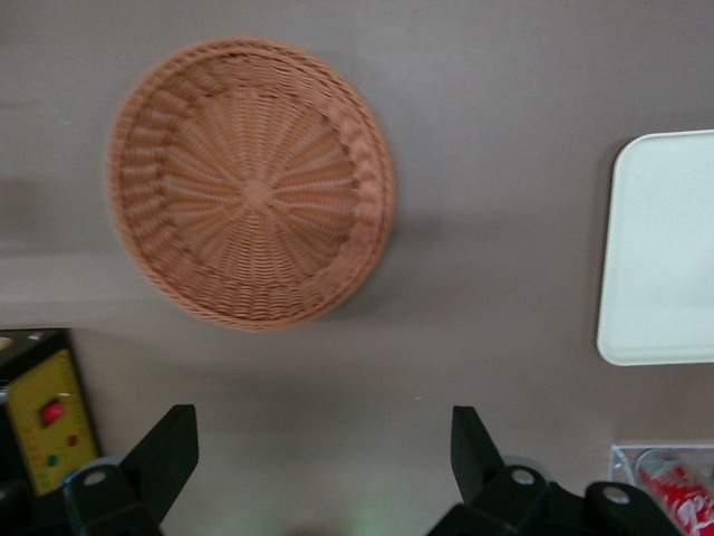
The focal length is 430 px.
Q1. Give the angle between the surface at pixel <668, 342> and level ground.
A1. 1 deg.

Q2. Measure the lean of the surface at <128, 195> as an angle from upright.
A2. 31 deg.

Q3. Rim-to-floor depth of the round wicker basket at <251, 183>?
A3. 4.5cm.

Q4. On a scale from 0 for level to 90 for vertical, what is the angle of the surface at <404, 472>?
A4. 0 deg.

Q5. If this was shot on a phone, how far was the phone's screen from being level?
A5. 17 deg.

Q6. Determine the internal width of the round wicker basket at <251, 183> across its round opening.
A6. 27.6cm.

